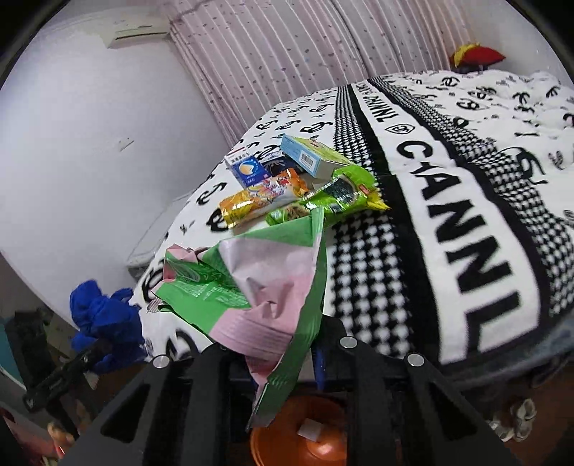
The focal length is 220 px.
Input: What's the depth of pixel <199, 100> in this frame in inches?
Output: around 74.0 in
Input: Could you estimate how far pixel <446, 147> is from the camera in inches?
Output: around 11.6 in
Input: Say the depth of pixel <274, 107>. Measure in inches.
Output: around 51.2 in
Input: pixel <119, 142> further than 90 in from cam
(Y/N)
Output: N
